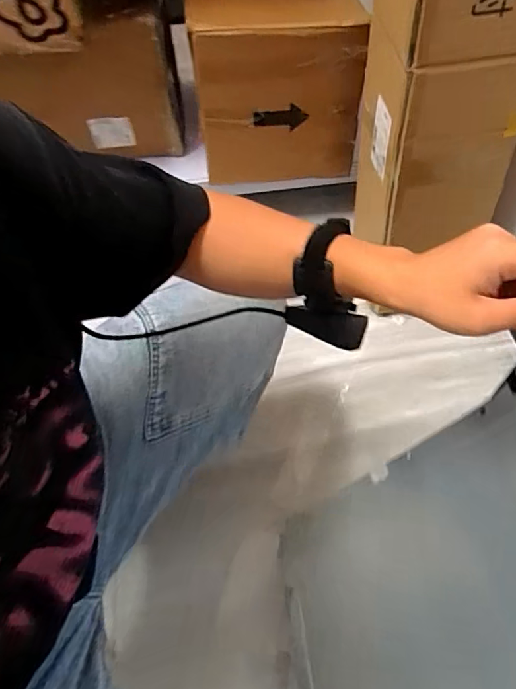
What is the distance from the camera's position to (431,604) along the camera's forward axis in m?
0.811

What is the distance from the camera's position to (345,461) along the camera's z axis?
0.886 m

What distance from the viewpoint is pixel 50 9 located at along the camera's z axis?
709 millimetres

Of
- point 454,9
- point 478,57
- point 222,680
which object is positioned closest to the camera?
point 454,9

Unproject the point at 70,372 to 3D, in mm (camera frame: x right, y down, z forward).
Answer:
(-117, 12, 349)

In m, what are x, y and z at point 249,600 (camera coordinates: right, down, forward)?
(-0.001, 0.362, 0.822)

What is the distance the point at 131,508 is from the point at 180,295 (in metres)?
0.235

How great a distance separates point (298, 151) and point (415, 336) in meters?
0.452

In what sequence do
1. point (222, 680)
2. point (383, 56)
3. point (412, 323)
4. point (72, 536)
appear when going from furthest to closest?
point (412, 323) → point (222, 680) → point (383, 56) → point (72, 536)

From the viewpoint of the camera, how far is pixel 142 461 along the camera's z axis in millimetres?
572

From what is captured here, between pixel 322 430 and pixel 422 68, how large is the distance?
61.4 centimetres

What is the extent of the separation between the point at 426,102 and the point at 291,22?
0.975 feet

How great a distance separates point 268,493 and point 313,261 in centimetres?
58.4

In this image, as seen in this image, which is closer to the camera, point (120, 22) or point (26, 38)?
point (26, 38)

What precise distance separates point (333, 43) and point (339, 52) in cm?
1.8

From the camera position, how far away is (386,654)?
0.808 m

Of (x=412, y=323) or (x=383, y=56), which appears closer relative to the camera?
(x=383, y=56)

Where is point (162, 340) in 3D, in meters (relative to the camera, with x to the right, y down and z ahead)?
(-0.101, -0.012, 0.578)

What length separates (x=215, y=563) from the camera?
0.852 metres

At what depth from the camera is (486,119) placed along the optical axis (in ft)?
2.042

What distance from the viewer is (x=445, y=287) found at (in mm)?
321

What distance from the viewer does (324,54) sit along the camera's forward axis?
75.6cm

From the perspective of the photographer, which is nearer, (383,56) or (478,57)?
(478,57)
